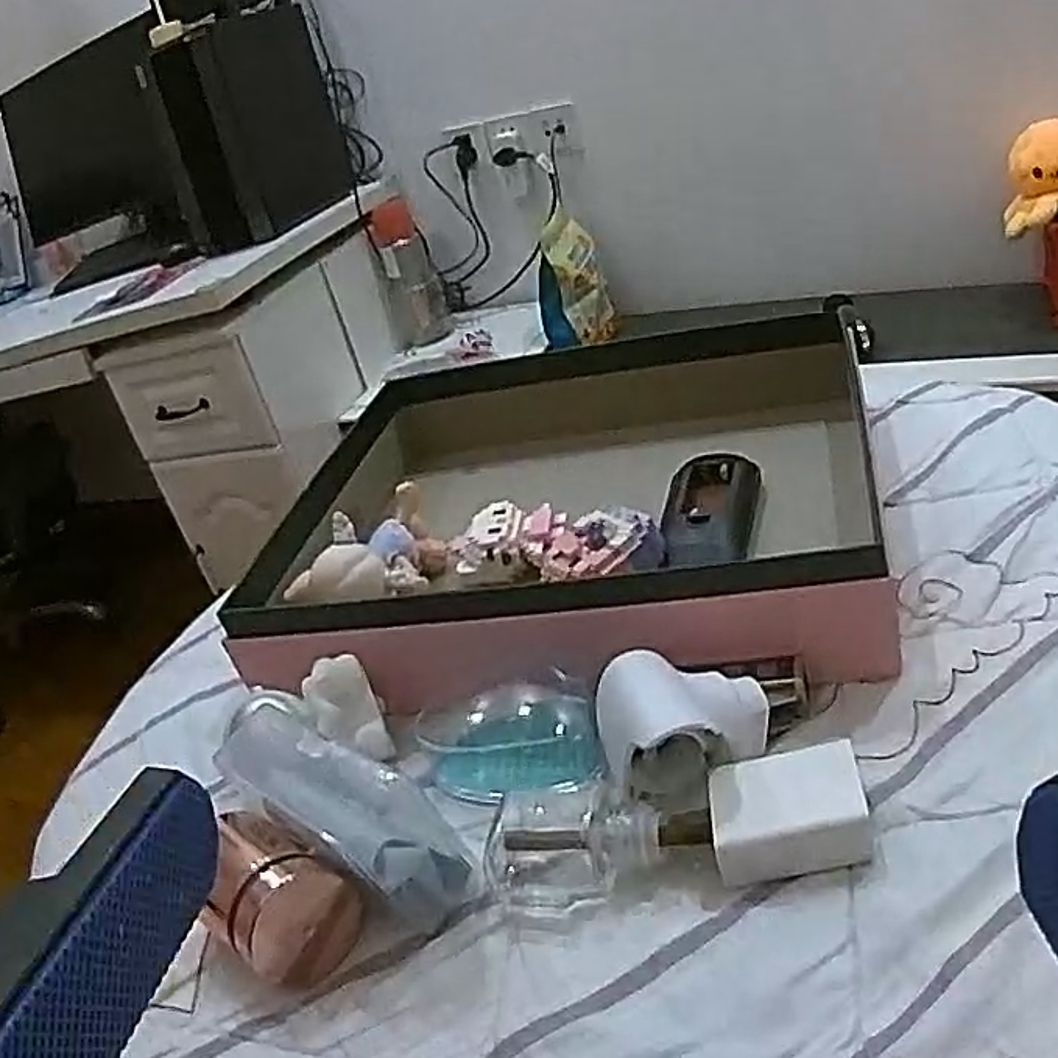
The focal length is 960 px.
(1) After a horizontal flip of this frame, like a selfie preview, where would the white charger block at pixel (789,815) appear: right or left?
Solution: left
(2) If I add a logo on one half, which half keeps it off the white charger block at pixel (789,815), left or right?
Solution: left
